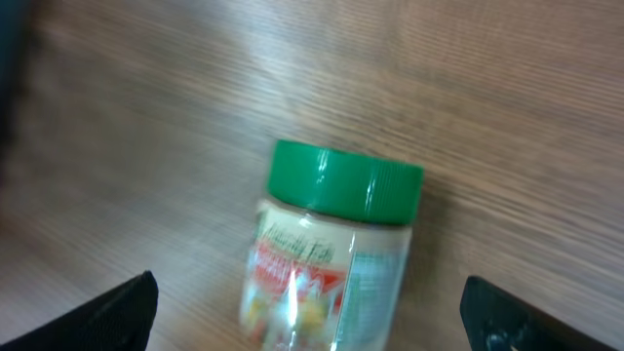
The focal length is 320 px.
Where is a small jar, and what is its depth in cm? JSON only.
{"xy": [336, 210], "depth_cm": 11.7}
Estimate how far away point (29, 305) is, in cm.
24.7
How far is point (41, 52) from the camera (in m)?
0.234
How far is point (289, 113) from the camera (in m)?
0.188
